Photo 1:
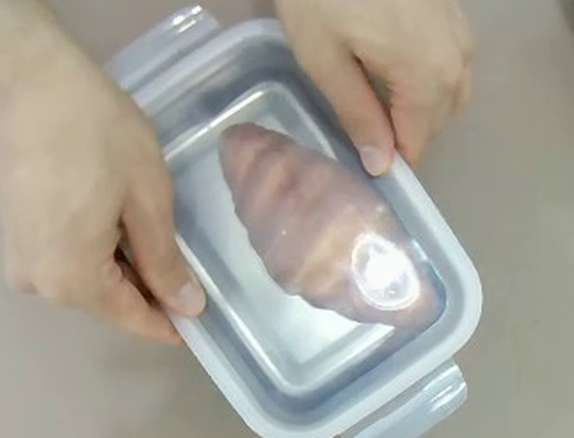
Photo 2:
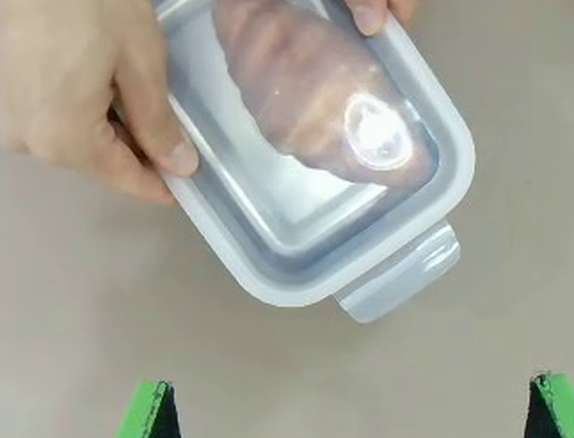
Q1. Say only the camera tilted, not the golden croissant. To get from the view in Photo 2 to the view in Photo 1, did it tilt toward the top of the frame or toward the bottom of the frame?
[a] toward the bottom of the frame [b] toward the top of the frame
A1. b

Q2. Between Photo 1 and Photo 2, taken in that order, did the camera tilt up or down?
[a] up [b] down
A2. b

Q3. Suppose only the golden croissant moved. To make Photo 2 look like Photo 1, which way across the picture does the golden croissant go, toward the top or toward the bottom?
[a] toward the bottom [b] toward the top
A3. a

